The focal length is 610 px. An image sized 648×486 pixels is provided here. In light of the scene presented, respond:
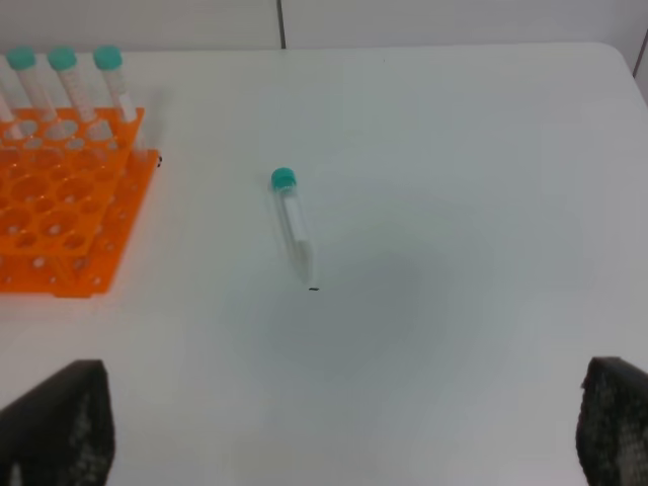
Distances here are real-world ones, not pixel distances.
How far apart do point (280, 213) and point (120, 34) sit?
32.3 cm

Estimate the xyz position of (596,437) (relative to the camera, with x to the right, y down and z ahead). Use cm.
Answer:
(5.1, 3.5, 11.3)

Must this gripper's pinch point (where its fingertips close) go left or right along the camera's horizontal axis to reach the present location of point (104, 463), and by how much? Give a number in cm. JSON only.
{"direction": "left", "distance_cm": 4.5}

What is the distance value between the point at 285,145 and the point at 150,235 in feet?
0.501

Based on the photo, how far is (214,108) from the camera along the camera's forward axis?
0.619 meters

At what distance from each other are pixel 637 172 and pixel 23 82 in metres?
0.510

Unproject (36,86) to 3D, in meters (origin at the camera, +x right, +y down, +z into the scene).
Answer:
(-0.229, -0.129, 0.497)

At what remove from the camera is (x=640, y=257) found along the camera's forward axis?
1.522 feet

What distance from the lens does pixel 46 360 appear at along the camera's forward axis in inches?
17.39

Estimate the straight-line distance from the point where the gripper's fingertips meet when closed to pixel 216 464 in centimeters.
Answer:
29.3

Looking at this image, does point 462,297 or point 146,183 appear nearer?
point 462,297

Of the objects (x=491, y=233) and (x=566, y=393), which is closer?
(x=566, y=393)

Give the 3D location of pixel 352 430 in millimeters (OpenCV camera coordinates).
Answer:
(20, 118, 392)

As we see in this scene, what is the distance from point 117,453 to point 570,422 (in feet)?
0.941

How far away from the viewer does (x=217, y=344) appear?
0.440 m

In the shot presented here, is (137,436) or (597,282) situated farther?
(597,282)

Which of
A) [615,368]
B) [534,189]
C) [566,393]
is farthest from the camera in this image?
[534,189]

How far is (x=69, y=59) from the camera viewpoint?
0.479 metres

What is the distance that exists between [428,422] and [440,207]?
19.1cm

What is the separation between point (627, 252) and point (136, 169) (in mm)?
407

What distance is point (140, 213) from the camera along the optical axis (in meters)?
0.531

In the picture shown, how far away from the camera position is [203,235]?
20.07 inches

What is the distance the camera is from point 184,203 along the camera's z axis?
21.09 inches

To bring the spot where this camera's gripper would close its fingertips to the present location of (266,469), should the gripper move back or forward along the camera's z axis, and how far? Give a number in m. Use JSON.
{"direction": "forward", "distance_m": 0.260}

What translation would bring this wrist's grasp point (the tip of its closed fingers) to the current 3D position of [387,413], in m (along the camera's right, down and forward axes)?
(0.038, 0.077, 0.278)

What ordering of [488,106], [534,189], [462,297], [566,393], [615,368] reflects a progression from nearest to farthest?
[615,368]
[566,393]
[462,297]
[534,189]
[488,106]

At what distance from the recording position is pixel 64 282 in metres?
0.468
